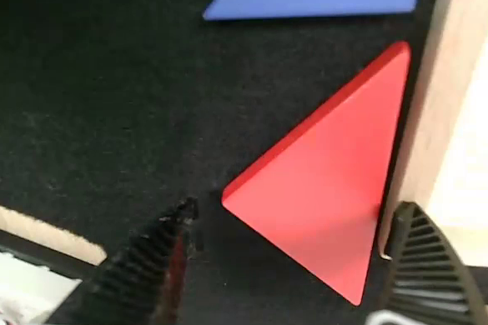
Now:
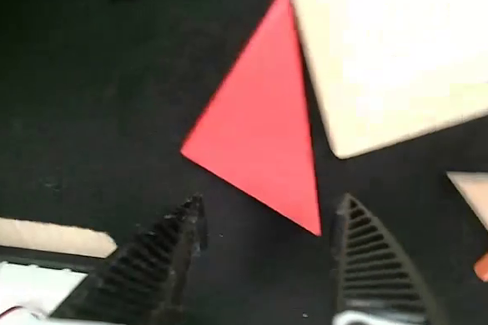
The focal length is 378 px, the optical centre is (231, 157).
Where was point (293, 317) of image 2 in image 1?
out of view
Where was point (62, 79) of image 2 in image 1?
[107, 89]
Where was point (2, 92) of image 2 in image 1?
[25, 78]
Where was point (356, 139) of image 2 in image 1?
hidden
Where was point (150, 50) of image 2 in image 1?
[225, 94]
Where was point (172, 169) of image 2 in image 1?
[197, 214]
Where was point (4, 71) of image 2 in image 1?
[36, 55]
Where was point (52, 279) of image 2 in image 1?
[29, 277]
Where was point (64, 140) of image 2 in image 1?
[86, 150]
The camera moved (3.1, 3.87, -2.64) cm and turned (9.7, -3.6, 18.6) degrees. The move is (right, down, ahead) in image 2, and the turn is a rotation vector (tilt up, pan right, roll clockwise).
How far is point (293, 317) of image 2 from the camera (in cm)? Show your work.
Same point in image 1: out of view, so can't triangulate
Depth by eye ≈ 18.8 cm
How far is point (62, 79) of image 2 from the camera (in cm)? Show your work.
Same point in image 1: (107, 89)
Lens distortion: small
With the camera's turn undone = (107, 89) rotated by (-9.7, 3.6, -18.6) degrees = (129, 191)
Parallax in y = 191 - 79 = 112 px
Pixels from centre = 191 - 157 = 34 px
Depth = (focal length · move down - pixels from centre · move ahead) / parallax = (378 · 3.87 - 34 · (-2.64)) / 112 = (1462.86 - (-89.76)) / 112 = 1552.62 / 112 = 13.9 cm
